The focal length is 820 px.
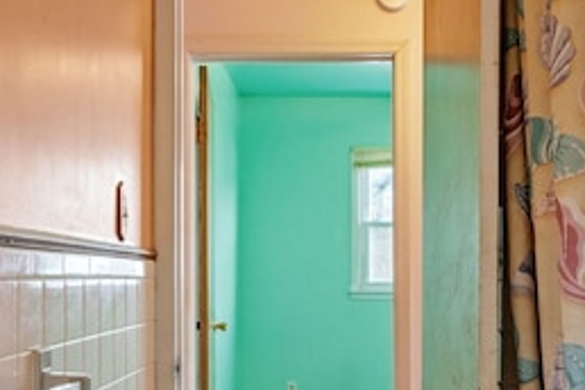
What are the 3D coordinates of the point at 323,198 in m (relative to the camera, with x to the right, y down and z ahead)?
(0.23, 0.03, 6.02)

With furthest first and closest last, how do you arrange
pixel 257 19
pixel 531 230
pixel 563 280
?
pixel 257 19, pixel 531 230, pixel 563 280

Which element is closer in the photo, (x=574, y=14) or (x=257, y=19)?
(x=574, y=14)

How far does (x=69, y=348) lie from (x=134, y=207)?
65 cm

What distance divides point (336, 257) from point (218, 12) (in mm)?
3000

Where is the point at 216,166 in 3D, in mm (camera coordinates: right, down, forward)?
(-425, -151, 4782)

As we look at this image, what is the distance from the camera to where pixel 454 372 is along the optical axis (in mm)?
1616

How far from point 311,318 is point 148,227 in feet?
12.8

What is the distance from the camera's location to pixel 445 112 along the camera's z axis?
5.88ft

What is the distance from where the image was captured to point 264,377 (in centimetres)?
590

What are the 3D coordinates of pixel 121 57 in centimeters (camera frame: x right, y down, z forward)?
(-37, -30, 190)

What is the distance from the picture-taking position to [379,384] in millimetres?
5867

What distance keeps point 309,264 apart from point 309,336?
0.53 meters

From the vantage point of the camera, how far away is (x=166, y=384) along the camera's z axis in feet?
6.99

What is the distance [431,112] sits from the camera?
1982mm

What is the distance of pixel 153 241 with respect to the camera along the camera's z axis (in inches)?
85.4

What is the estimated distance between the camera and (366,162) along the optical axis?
6.01 metres

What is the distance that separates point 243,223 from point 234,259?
324 mm

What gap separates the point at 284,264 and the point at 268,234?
0.24 meters

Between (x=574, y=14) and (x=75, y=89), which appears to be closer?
(x=574, y=14)

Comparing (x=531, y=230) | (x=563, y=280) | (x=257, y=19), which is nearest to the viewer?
(x=563, y=280)

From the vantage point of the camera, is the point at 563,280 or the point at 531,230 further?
the point at 531,230

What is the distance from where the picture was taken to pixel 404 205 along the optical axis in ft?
10.1
